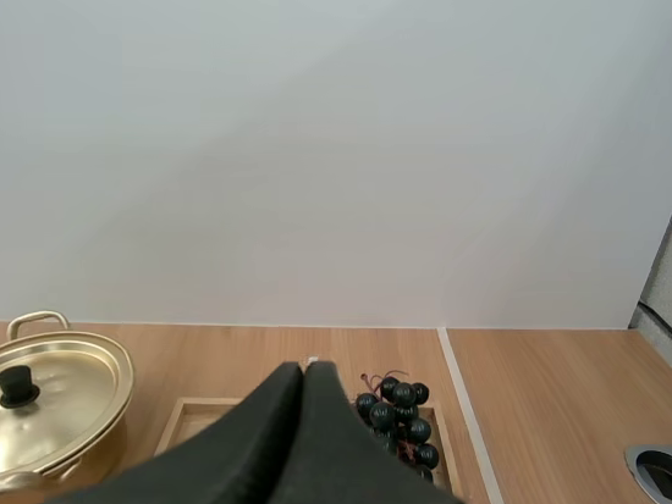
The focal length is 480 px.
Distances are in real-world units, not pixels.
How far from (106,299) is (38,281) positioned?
0.079 meters

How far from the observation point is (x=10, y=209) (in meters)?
0.534

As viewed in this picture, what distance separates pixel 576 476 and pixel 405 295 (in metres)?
0.265

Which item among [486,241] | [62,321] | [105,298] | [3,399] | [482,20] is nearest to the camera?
[3,399]

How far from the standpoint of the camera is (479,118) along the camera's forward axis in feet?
1.580

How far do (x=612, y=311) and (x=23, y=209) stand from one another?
2.376 ft

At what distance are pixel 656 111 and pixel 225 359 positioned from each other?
0.546 metres

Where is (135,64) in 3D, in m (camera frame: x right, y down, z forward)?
(-0.191, -0.179, 0.457)

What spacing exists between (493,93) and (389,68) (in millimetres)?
109

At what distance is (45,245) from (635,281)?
718 millimetres

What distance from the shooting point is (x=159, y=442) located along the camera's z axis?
17.72 inches

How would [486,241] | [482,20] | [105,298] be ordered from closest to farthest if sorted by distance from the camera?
[482,20] → [486,241] → [105,298]

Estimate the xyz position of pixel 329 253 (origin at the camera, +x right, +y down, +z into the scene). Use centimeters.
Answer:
(-0.7, 0.1, 56.0)

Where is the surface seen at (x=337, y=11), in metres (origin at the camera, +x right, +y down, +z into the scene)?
(0.002, -0.221, 0.433)

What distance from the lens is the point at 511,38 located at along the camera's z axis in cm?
44.4

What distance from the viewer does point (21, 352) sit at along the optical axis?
452 mm

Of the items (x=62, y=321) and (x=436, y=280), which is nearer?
(x=62, y=321)

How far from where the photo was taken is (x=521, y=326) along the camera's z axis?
0.615 m

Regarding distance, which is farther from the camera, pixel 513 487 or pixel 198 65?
pixel 198 65

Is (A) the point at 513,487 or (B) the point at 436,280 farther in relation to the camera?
(B) the point at 436,280

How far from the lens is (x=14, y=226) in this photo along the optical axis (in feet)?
1.784

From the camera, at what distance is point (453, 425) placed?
18.59 inches

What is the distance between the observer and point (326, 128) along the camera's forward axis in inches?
19.16
